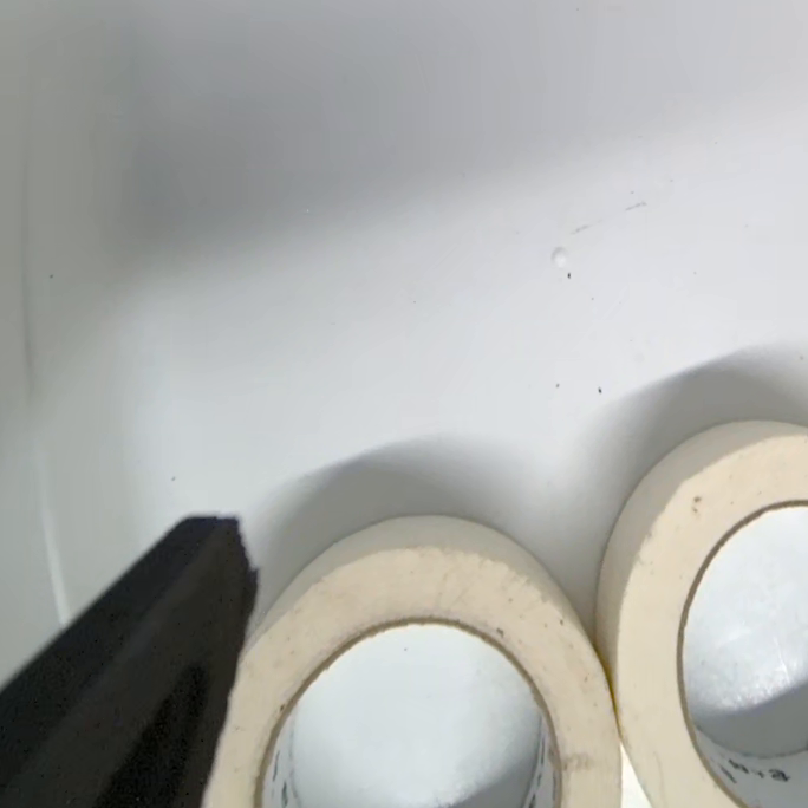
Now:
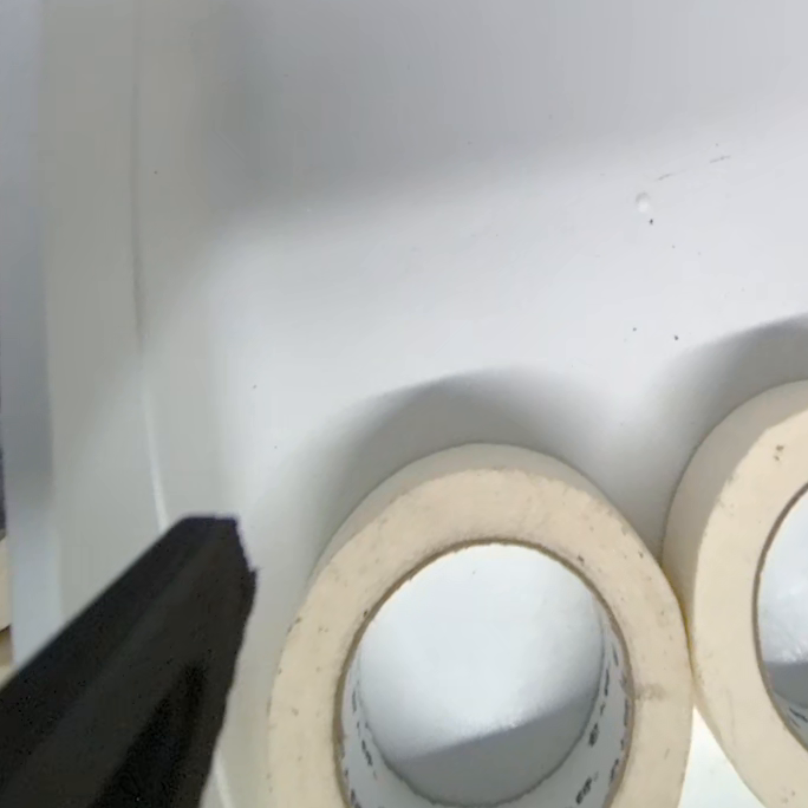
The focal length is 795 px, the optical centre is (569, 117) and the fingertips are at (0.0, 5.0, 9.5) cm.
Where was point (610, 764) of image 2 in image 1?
out of view
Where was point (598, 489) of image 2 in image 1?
[524, 556]
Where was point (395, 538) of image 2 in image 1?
[310, 627]
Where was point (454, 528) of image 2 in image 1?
[369, 612]
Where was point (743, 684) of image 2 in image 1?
[671, 745]
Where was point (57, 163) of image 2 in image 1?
out of view
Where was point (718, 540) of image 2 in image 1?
[639, 599]
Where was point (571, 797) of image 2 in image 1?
out of view
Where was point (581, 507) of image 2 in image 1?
[499, 578]
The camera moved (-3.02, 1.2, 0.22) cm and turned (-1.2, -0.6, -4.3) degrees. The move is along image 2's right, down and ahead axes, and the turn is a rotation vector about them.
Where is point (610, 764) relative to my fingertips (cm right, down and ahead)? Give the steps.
Match in image 1: out of view, so can't triangulate
Depth by eye ≈ 22.1 cm
Right of the camera ≈ 1.2 cm
Down from the camera ≈ 16.9 cm
From the fingertips = (right, down, depth) − fingertips = (1.2, 16.9, 22.1) − (0.0, 5.0, 9.5) = (1.2, 11.9, 12.6) cm
Between the fingers? no
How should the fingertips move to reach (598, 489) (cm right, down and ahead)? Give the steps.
Match in image 1: (524, 556)
Lens distortion: small
Corrected for the turn = (524, 556) rotated by (1.2, 0.6, 4.3) degrees = (501, 530)
Disparity in x = 501 − 598 = -97 px
Pixels from centre = 501 − 569 = -68 px
Depth = (focal length × move right − pixels from centre × move ahead) ÷ disparity = (795 × (-3.02) − (-68) × 0.22) ÷ (-97) = (-2400.9 − (-14.96)) ÷ (-97) = -2385.94 ÷ (-97) = 24.6 cm
Right of the camera ≈ 0.9 cm
Down from the camera ≈ 10.8 cm
From the fingertips = (right, down, depth) − fingertips = (0.9, 10.8, 24.6) − (0.0, 5.0, 9.5) = (0.9, 5.8, 15.1) cm
Between the fingers? no
